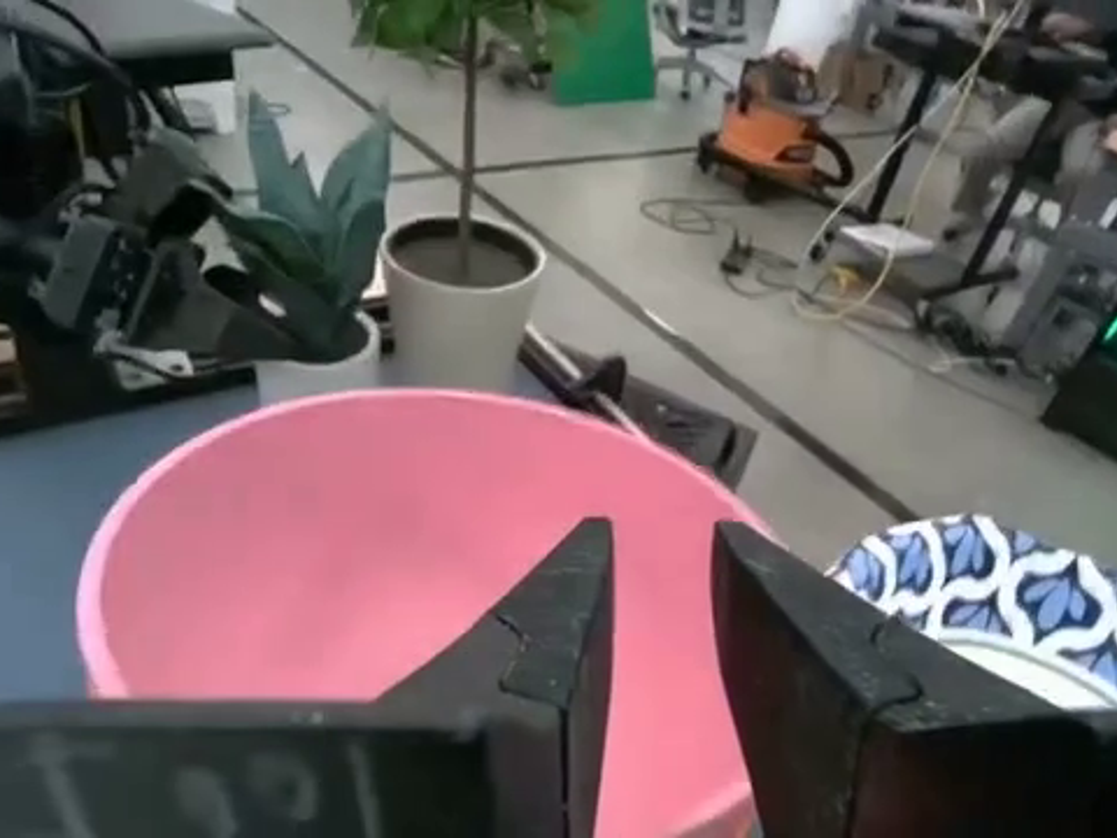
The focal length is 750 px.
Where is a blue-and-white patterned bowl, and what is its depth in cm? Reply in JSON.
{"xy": [959, 573], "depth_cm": 29.4}
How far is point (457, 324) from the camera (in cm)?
56.6
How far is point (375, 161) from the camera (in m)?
0.496
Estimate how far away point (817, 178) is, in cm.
305.3
